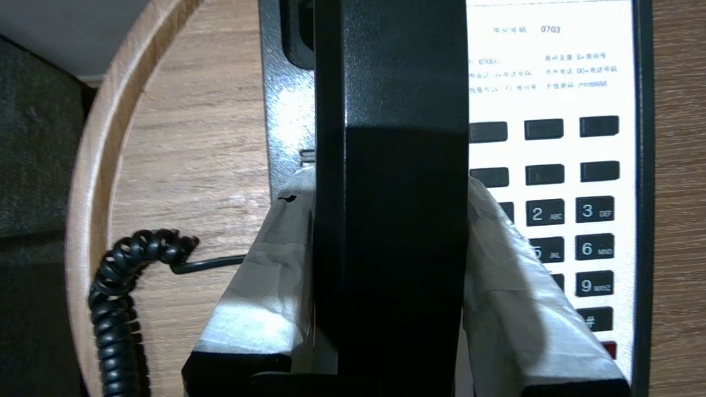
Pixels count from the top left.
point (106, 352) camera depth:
19 cm
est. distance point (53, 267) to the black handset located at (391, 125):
70 cm
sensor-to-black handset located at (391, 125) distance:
9 cm
